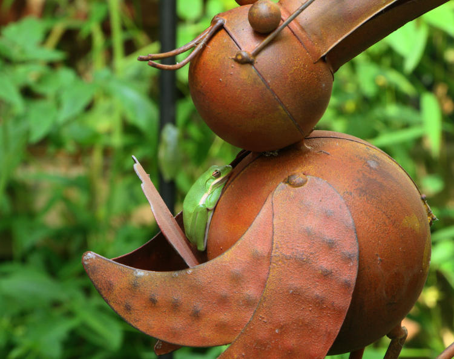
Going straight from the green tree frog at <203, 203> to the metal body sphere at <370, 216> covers 85mm.
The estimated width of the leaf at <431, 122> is 16mm.
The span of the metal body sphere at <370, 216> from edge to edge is 110mm.
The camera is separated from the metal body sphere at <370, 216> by 408mm.
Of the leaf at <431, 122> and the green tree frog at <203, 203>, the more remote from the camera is the leaf.
